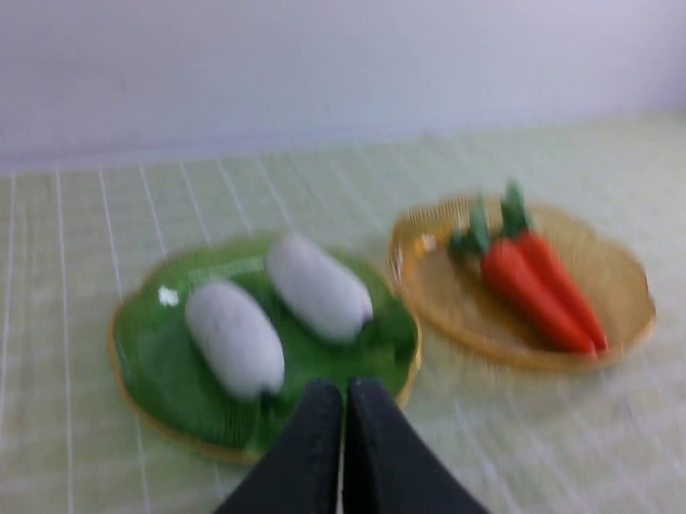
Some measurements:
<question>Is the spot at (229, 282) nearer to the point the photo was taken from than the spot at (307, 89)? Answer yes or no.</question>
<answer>Yes</answer>
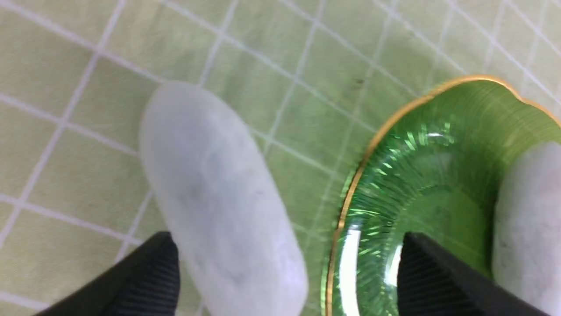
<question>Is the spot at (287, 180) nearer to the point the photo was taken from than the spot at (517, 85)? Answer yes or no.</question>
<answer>Yes</answer>
